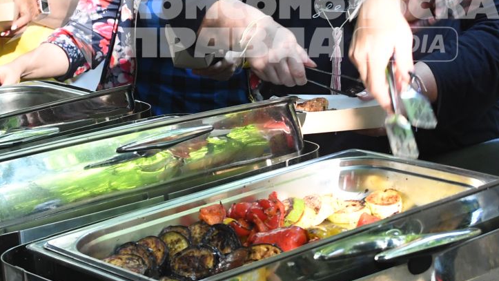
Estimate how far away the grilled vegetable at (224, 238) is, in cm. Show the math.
Edge pixels: (200, 243), (242, 243)
True size: about 5.7 cm
Size in the image = 242 - 200 = 42 px
Focal length: about 1040 px
Distance from the camera = focal length * true size / size in the image = 1040 * 5.7 / 42 = 141.1 cm
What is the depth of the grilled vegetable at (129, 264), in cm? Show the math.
Edge pixels: (104, 258), (148, 273)
True size: about 6.0 cm
Size in the image = sqrt((148 - 104)^2 + (273 - 258)^2) = 46 px
Distance from the camera = focal length * true size / size in the image = 1040 * 6.0 / 46 = 135.7 cm
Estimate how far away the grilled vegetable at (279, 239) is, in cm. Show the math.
Edge pixels: (250, 244), (308, 235)
True size: about 8.1 cm
Size in the image = sqrt((308 - 250)^2 + (244 - 235)^2) = 59 px
Distance from the camera = focal length * true size / size in the image = 1040 * 8.1 / 59 = 142.8 cm
